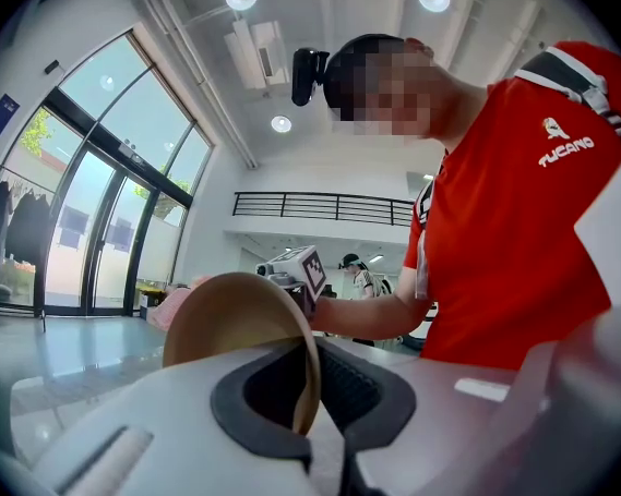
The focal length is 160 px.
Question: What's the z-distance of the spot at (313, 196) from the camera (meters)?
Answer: 4.59 metres

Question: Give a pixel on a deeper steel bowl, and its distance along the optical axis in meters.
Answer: I can't tell, because I don't see any deeper steel bowl.

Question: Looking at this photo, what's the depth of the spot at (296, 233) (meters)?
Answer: 4.30 metres

